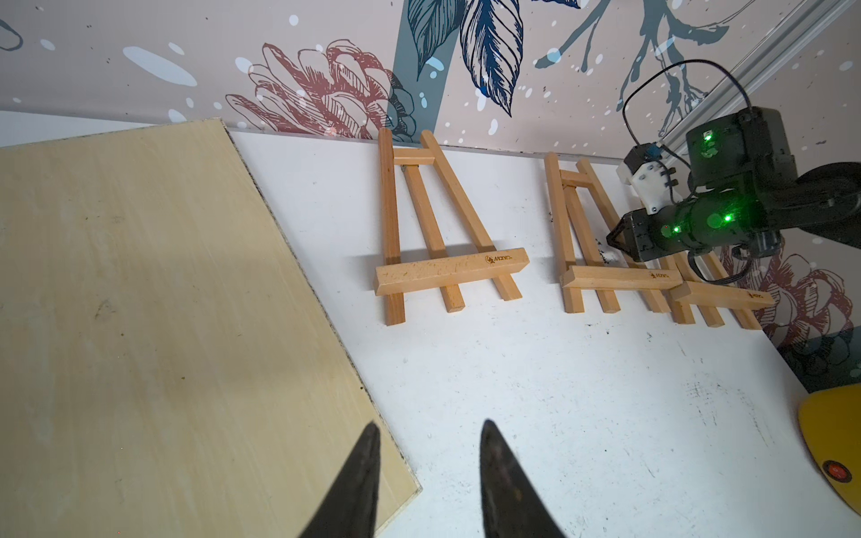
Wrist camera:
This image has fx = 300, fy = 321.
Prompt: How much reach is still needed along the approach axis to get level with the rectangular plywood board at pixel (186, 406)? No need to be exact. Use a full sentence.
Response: The forward distance from the fingertips along the approach axis to the rectangular plywood board at pixel (186, 406) is 98 mm.

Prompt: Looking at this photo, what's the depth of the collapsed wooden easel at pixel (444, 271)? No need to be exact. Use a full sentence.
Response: The picture puts the collapsed wooden easel at pixel (444, 271) at a depth of 330 mm.

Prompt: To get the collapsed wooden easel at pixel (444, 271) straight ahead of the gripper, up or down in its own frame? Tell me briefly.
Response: It's down.

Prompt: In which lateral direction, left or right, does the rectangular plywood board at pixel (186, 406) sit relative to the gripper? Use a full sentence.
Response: Measured against the claw, the rectangular plywood board at pixel (186, 406) lies left.

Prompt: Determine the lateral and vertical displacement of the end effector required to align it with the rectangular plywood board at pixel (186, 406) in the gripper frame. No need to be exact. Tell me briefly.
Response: Shift 186 mm to the left and 109 mm down.

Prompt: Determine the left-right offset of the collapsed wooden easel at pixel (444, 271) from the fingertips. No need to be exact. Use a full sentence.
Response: Taken left-right from the claw, the collapsed wooden easel at pixel (444, 271) is located 17 mm to the right.

